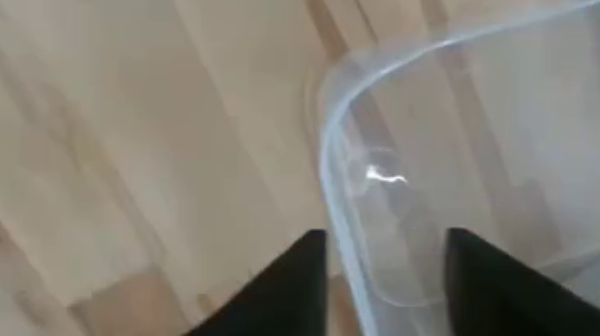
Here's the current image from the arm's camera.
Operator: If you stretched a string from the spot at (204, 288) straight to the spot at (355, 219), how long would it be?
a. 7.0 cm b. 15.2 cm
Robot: a. 7.0 cm
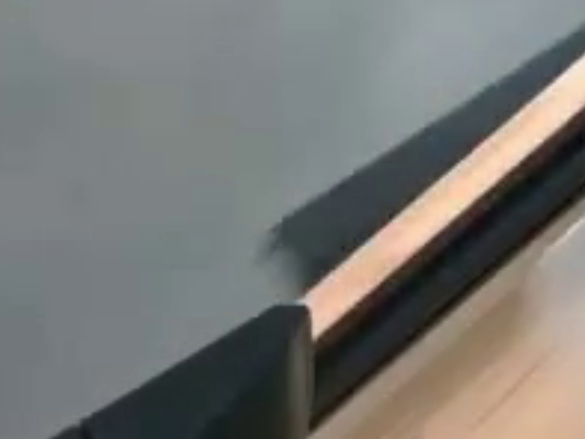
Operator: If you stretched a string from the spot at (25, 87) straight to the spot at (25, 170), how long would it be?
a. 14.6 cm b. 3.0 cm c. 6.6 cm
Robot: a. 14.6 cm
